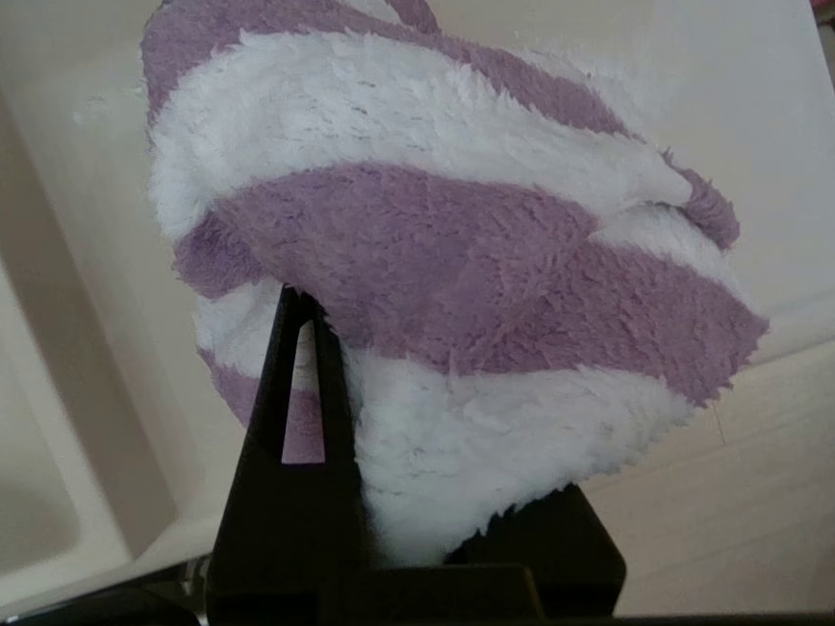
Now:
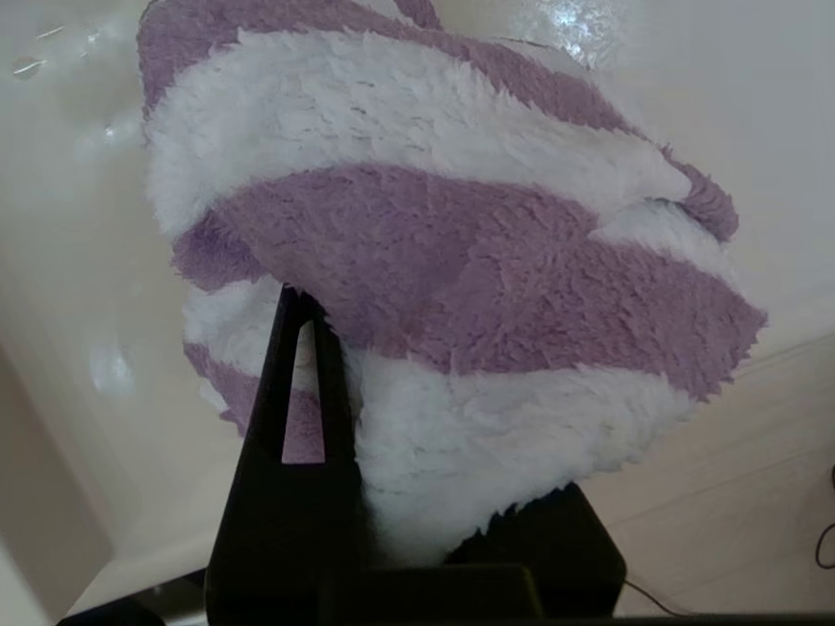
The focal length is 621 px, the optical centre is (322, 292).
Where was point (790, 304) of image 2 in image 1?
[780, 315]
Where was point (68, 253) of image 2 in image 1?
[166, 244]
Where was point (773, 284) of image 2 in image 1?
[765, 297]
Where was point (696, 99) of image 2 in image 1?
[697, 139]
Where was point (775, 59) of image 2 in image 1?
[762, 109]
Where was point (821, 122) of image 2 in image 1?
[801, 162]
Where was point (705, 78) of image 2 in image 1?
[704, 122]
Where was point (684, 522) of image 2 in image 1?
[694, 585]
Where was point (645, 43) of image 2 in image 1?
[654, 92]
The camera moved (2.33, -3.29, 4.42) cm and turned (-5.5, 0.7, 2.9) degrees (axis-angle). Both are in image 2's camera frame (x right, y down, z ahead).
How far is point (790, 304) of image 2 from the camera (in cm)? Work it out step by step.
In image 1: (780, 315)
Lens distortion: small
With the camera's turn undone = (780, 315) rotated by (5.5, -0.7, -2.9) degrees = (769, 233)
Parallax in y = 233 - 304 = -71 px
Pixels from centre = 233 - 292 = -59 px
Depth = (focal length · move down - pixels from centre · move ahead) / parallax = (621 · (-3.29) - (-59) · 4.42) / (-71) = (-2043.09 - (-260.78)) / (-71) = -1782.31 / (-71) = 25.1 cm
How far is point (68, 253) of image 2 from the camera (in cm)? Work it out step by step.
In image 1: (166, 244)
Lens distortion: small
With the camera's turn undone = (166, 244) rotated by (5.5, -0.7, -2.9) degrees = (152, 191)
Parallax in x = 152 - 68 = 84 px
Pixels from centre = 152 - 322 = -170 px
Depth = (focal length · move right - pixels from centre · move ahead) / parallax = (621 · 2.33 - (-170) · 4.42) / 84 = (1446.93 - (-751.4)) / 84 = 2198.33 / 84 = 26.2 cm
